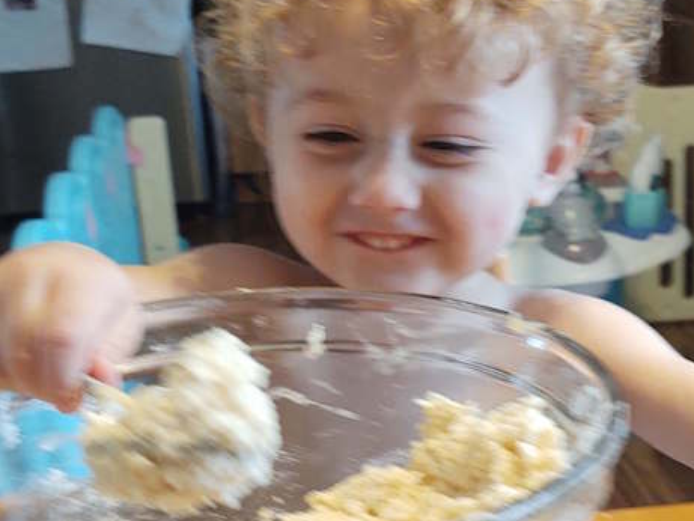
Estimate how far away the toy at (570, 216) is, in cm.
225.6
